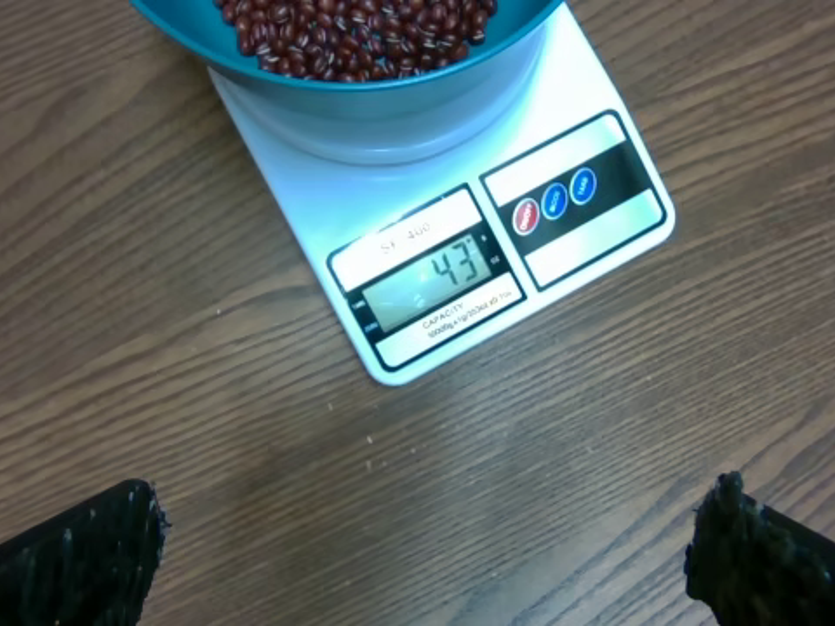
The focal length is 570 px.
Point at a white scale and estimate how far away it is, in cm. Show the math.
Pixel: (463, 207)
Edge pixels: (296, 235), (603, 72)
Size in pixels = √((603 − 296)² + (235 − 72)²) = 348 px
Actual size ≈ 14.9 cm
Distance from the camera = focal length × actual size ÷ size in pixels = 570 × 14.9 ÷ 348 = 24.4 cm
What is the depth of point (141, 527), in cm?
9.0
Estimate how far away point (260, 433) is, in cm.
24.5
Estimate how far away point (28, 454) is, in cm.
23.9
